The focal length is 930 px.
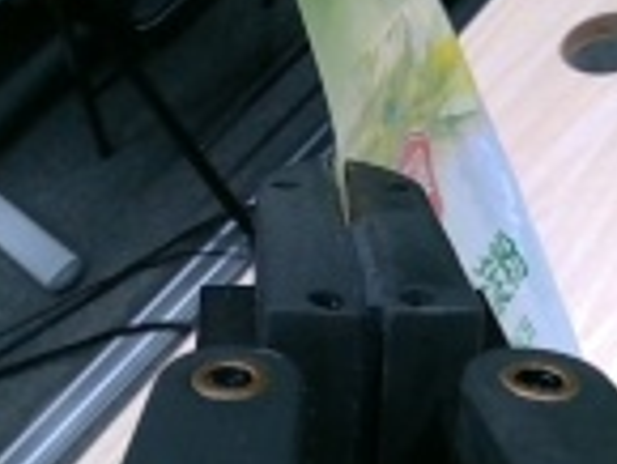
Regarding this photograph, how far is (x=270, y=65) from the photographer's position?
159.0 cm

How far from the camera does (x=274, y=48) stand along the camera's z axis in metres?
1.614

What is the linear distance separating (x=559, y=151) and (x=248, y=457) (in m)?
0.433

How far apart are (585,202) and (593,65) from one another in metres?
0.094

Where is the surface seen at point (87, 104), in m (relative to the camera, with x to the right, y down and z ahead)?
(-0.353, -0.203, 1.456)

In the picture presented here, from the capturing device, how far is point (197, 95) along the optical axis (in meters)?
1.611

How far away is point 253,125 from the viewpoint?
59.52 inches

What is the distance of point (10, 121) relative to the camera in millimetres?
1774

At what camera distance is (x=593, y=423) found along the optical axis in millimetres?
72

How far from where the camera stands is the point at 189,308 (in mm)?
1319

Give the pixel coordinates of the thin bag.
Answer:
[368, 2]

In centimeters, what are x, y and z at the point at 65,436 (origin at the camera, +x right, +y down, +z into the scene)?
(-33.5, 28.1, 125.5)

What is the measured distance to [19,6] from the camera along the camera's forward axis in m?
1.925

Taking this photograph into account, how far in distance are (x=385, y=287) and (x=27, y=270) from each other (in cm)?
147.5

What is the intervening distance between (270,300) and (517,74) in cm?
45.8
